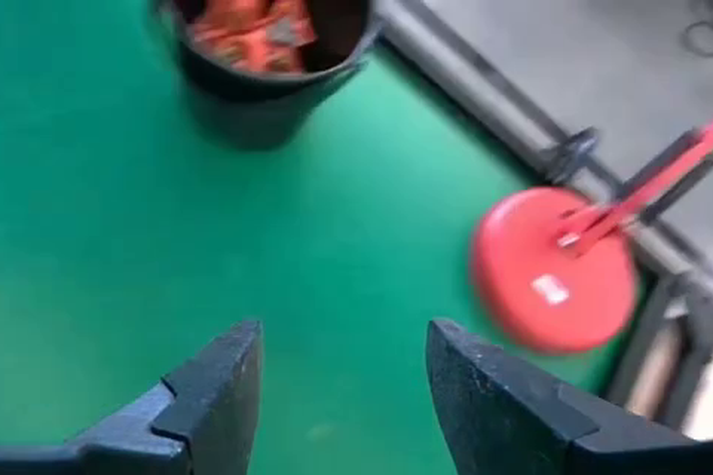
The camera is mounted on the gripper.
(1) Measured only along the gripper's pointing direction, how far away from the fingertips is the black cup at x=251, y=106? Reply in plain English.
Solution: Looking down the gripper's axis, the fingertips are behind the black cup at x=251, y=106 by 23 centimeters.
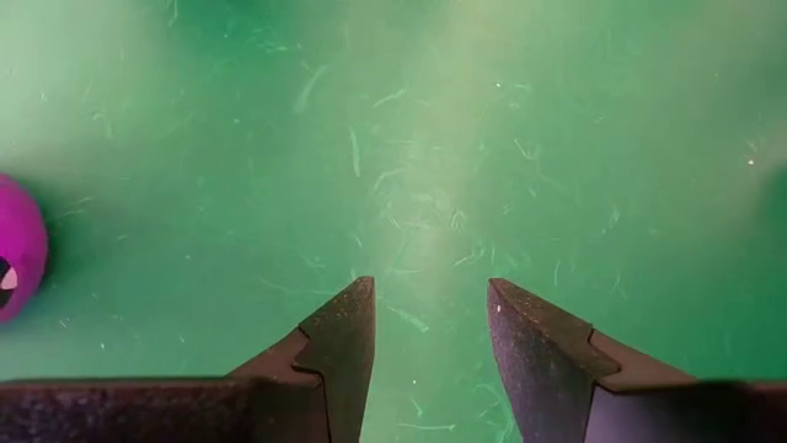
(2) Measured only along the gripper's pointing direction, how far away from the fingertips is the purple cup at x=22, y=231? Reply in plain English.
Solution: Looking down the gripper's axis, the fingertips are behind the purple cup at x=22, y=231 by 11 centimeters.
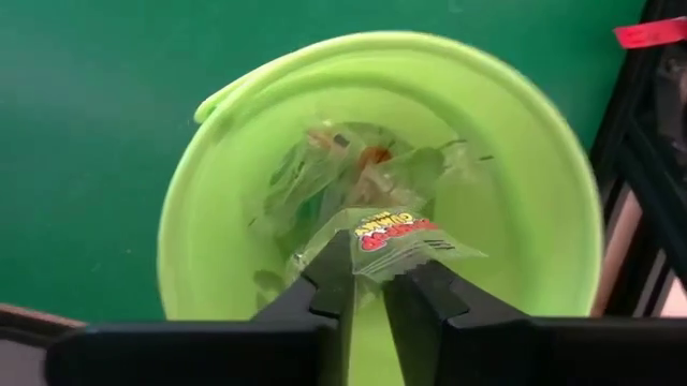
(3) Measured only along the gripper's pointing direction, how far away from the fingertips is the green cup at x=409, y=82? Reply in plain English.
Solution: Looking down the gripper's axis, the fingertips are behind the green cup at x=409, y=82 by 5 centimeters.
